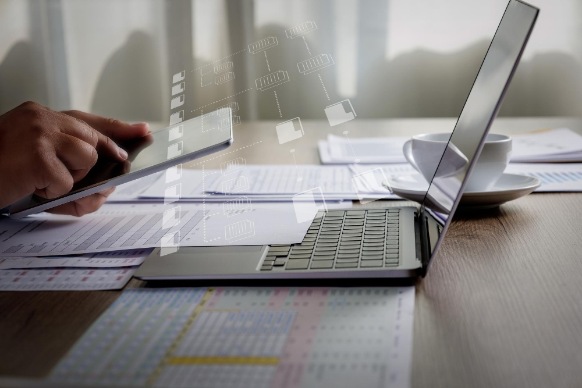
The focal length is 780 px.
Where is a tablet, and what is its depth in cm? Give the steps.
Position in the image: (143, 158)
Opposite edges: (10, 216), (230, 121)
Apparent size = sqrt((230 - 10)^2 + (216 - 121)^2) = 240 px
Actual size ≈ 21.0 cm
Distance = focal length * actual size / apparent size = 780 * 21.0 / 240 = 68.2 cm
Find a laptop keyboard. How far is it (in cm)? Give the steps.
Position in the image: (342, 242)
Opposite edges: (263, 262), (399, 230)
Apparent size = sqrt((399 - 263)^2 + (262 - 230)^2) = 140 px
Actual size ≈ 11.5 cm
Distance = focal length * actual size / apparent size = 780 * 11.5 / 140 = 64.1 cm
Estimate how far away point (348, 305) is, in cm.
56.1
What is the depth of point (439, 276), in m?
0.606
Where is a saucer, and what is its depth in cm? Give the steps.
Position in the image: (469, 198)
Opposite edges: (384, 185), (539, 186)
Apparent size = sqrt((539 - 384)^2 + (186 - 185)^2) = 155 px
Actual size ≈ 14.9 cm
Distance = focal length * actual size / apparent size = 780 * 14.9 / 155 = 75.0 cm
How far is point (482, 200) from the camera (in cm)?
73.6
